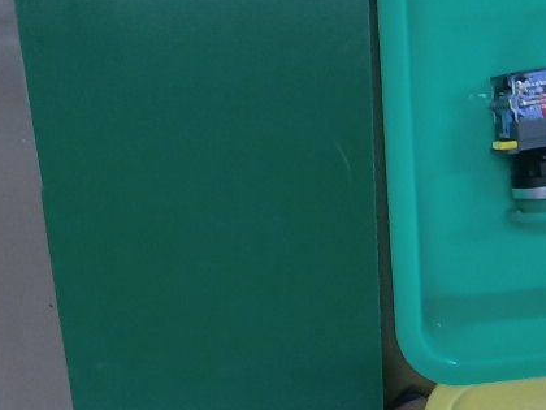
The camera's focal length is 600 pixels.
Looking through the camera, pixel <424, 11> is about 32.6 centimetres away.
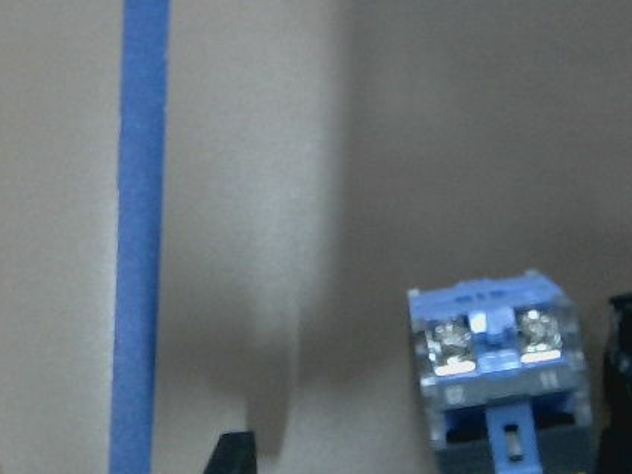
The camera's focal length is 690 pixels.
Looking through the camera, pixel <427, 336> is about 13.1 centimetres away.
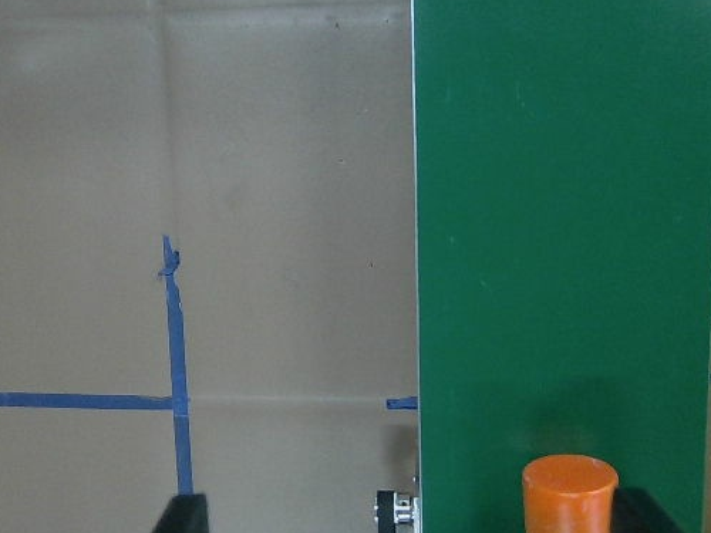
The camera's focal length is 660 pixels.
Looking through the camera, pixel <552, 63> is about 31.7 centimetres away.
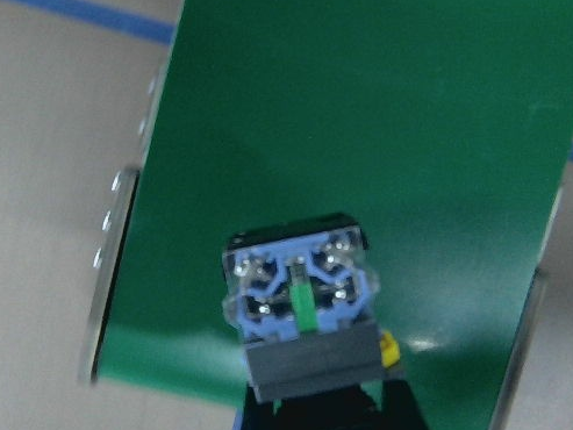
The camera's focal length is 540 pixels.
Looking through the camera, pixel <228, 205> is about 19.1 centimetres away.
